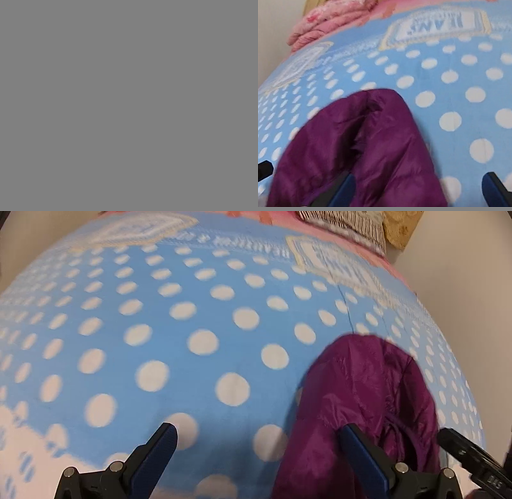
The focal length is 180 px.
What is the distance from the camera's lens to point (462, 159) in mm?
172

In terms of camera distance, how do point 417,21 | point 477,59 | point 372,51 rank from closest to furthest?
point 477,59, point 372,51, point 417,21

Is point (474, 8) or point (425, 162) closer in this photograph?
point (425, 162)

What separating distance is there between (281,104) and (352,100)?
0.387 metres

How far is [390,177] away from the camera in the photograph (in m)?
0.140

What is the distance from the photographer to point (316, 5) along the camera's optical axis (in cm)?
131.3

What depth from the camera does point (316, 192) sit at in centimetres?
16.6

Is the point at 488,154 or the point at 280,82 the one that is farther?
the point at 280,82

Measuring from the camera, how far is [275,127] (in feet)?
1.319

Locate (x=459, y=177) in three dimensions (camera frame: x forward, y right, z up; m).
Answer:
(0.158, 0.075, -0.075)

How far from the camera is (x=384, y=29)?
57.8 centimetres

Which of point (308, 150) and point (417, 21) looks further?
point (417, 21)

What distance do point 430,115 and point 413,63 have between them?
0.462 ft

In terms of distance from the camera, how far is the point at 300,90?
1.603 ft

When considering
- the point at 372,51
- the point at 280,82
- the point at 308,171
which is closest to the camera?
the point at 308,171

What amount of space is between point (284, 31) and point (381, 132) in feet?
6.505

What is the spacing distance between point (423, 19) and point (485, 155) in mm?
490

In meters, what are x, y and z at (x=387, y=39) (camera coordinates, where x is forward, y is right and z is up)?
(0.490, 0.001, 0.183)

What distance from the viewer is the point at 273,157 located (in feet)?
1.035

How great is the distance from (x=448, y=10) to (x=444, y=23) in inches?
5.15

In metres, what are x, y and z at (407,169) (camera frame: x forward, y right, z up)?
(0.139, 0.018, -0.054)

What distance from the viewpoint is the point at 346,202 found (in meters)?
0.092

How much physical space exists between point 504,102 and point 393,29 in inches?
17.34
